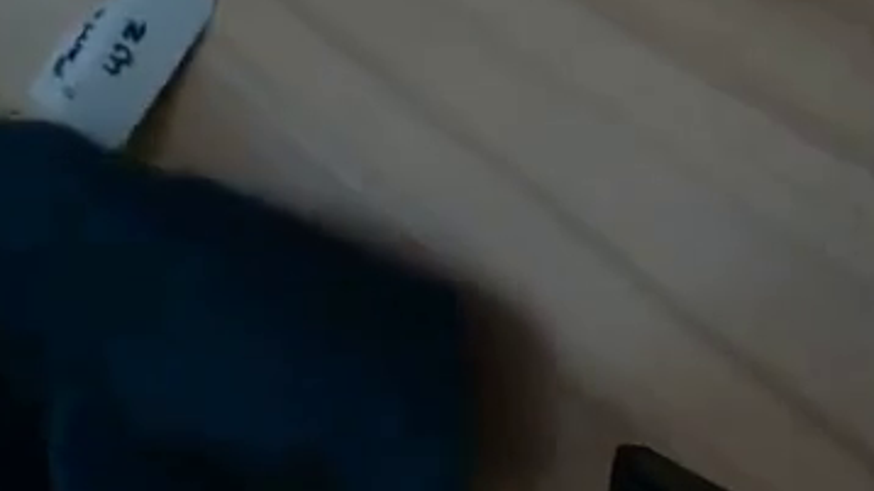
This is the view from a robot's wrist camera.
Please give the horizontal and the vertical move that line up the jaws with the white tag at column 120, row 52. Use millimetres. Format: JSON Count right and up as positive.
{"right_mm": -82, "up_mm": 52}

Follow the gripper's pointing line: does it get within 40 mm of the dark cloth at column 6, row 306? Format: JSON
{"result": false}

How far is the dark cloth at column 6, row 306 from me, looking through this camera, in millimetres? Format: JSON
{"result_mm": 198}

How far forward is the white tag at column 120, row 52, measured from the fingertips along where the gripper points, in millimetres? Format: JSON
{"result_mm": 112}

